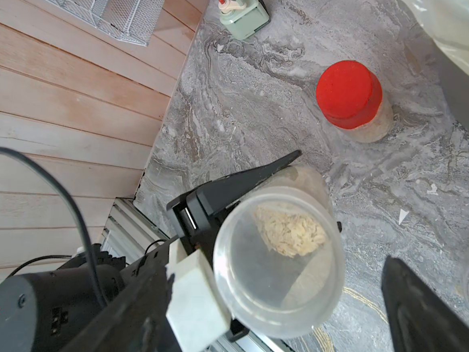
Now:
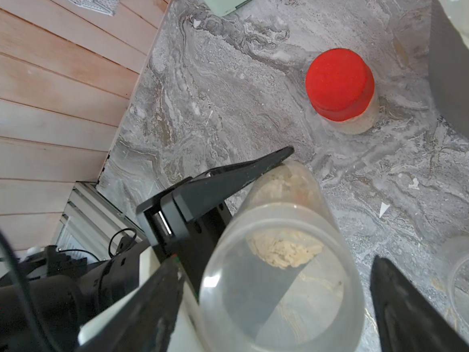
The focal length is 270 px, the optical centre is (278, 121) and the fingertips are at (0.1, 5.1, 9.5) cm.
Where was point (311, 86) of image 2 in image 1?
[321, 97]
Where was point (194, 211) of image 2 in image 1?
[214, 207]
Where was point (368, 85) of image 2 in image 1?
[374, 93]
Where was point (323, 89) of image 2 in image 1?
[332, 98]
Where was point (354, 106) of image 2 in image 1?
[362, 113]
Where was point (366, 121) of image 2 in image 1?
[379, 128]
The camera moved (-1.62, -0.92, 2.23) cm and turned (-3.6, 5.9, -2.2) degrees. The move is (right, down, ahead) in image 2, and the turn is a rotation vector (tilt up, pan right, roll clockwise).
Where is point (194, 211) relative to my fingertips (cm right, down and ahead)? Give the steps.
Same point in image 1: (214, 207)
Lens distortion: small
Without the rotation = (214, 207) rotated by (3.6, -5.9, 2.2) degrees = (182, 188)
Shift in y = 188 - 211 = -23 px
Pixels from centre = 188 - 121 = 67 px
Depth = (focal length * move down - pixels from centre * move ahead) / shift = (270 * (-0.92) - 67 * 2.23) / (-23) = (-248.4 - 149.41) / (-23) = -397.81 / (-23) = 17.3 cm
Right of the camera: about -5.4 cm
Down from the camera: about 5.4 cm
From the fingertips = (right, down, depth) - fingertips = (-5.4, 5.4, 17.3) - (0.1, 5.1, 9.5) = (-5.5, 0.3, 7.8) cm
Would closing now pinch that exact spot? no
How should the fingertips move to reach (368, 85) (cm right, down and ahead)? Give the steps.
Same point in image 1: (374, 93)
Lens distortion: small
Without the rotation = (374, 93) rotated by (3.6, -5.9, 2.2) degrees = (346, 80)
Shift in x = 346 - 368 = -22 px
Pixels from centre = 346 - 278 = 68 px
Depth = (focal length * move right - pixels from centre * move ahead) / shift = (270 * (-1.62) - 68 * 2.23) / (-22) = (-437.4 - 151.64) / (-22) = -589.04 / (-22) = 26.8 cm
Right of the camera: about 8.9 cm
Down from the camera: about -3.3 cm
From the fingertips = (right, down, depth) - fingertips = (8.9, -3.3, 26.8) - (0.1, 5.1, 9.5) = (8.8, -8.4, 17.3) cm
Would closing now pinch that exact spot? no
